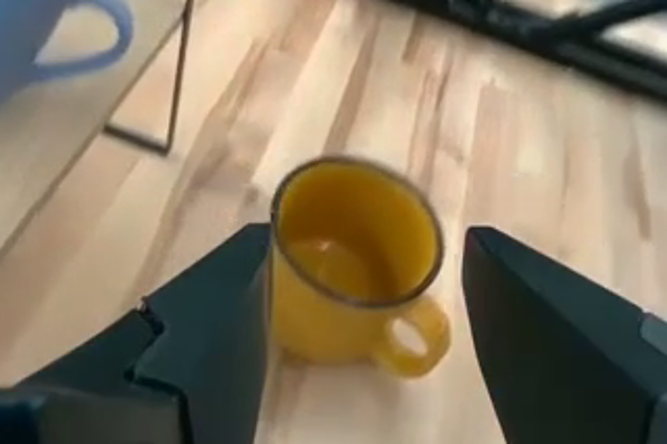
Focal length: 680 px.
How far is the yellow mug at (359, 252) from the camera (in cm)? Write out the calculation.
Physical span ~ 13.6 cm
Edge pixels: (357, 158), (362, 358)
Span in pixels = sqrt((362 - 357)**2 + (358 - 158)**2) = 200 px
Distance from the camera = focal length * physical span / span in pixels = 680 * 13.6 / 200 = 46.2 cm
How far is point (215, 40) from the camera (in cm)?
71.8
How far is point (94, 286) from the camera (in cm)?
46.9
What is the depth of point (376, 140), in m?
0.678
